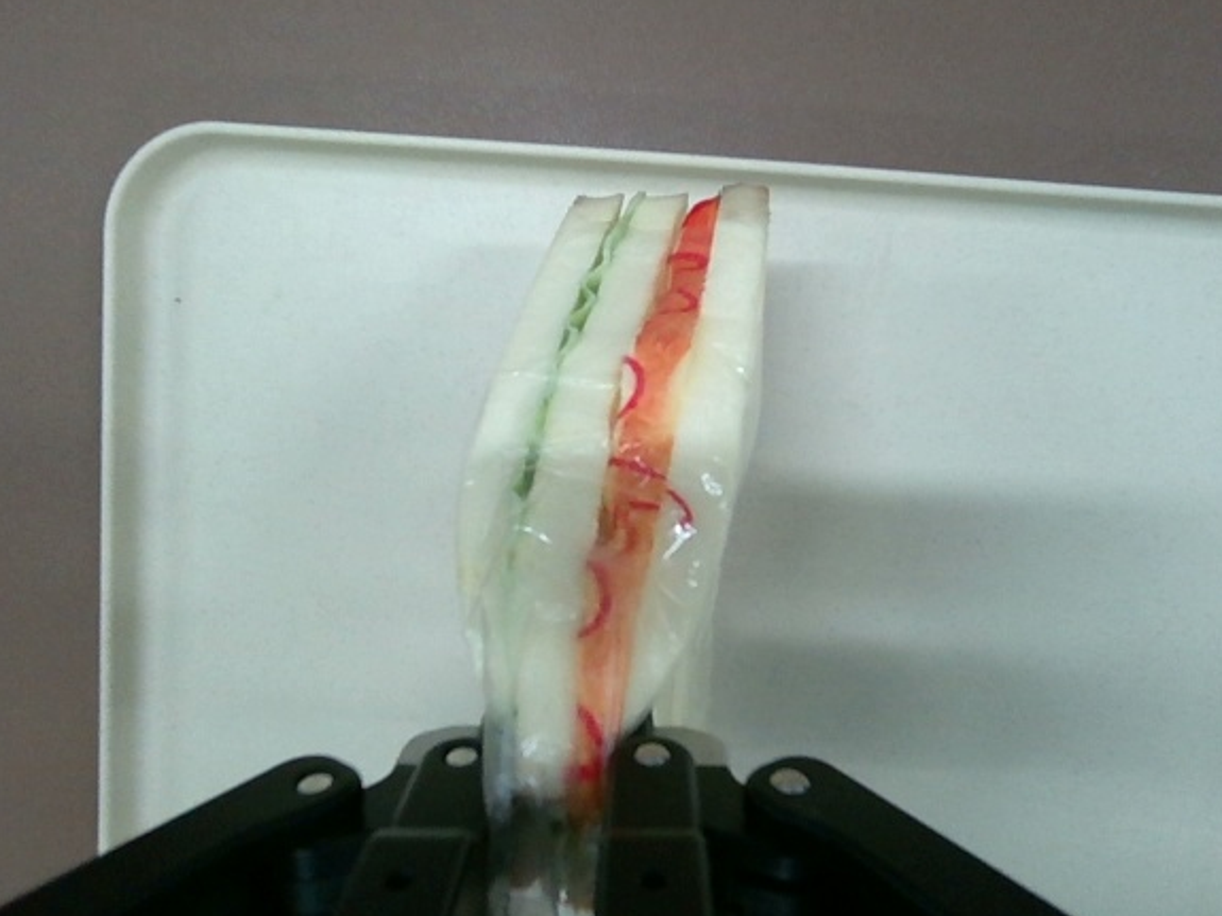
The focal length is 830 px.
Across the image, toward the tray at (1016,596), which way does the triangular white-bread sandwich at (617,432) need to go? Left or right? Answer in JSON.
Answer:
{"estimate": "right"}
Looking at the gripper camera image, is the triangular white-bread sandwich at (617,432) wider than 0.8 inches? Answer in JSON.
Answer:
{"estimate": true}
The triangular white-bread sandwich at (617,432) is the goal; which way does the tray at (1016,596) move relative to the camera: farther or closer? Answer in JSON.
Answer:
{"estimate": "closer"}
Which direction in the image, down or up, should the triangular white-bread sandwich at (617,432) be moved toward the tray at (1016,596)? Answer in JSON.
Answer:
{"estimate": "down"}
